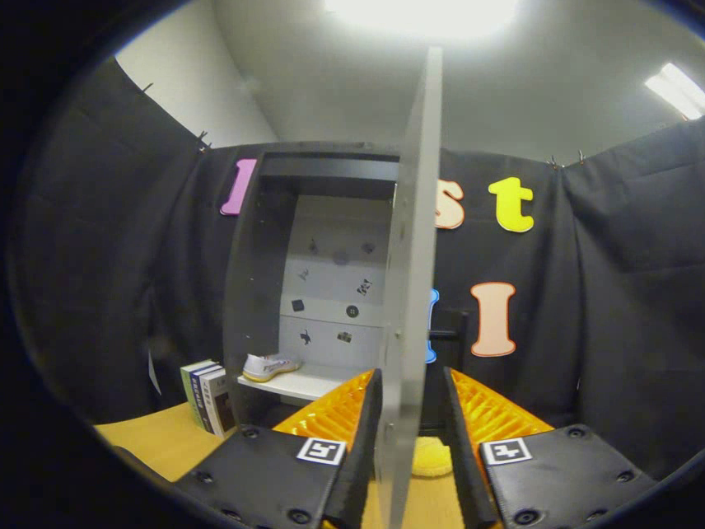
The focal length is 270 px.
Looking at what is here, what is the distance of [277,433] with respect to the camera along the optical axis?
0.07m

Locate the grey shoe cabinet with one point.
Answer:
(255, 286)

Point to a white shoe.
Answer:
(270, 365)

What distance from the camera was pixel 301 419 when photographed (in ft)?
0.28

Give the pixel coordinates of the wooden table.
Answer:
(156, 444)

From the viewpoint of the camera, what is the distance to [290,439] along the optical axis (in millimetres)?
67

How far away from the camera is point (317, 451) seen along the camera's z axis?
61mm
